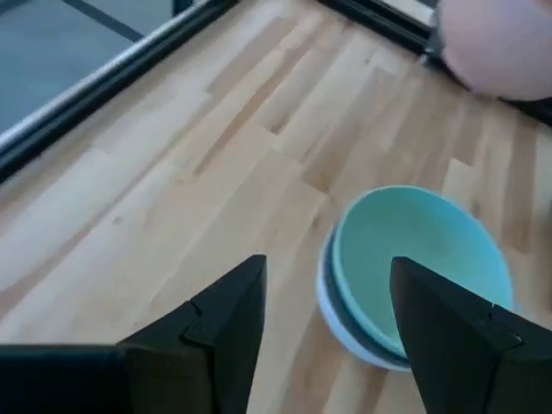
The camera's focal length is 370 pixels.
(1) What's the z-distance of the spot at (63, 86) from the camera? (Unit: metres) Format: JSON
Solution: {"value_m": 1.54}
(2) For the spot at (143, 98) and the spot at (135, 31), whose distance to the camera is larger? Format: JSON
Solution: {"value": "spot at (135, 31)"}
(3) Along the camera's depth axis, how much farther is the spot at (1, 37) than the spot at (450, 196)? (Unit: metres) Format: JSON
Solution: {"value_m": 1.12}
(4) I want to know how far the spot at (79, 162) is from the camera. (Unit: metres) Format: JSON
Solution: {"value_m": 0.40}
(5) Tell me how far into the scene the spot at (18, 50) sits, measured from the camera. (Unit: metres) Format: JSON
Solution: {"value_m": 1.59}
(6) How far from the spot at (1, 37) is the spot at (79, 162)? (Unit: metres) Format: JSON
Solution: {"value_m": 1.65}
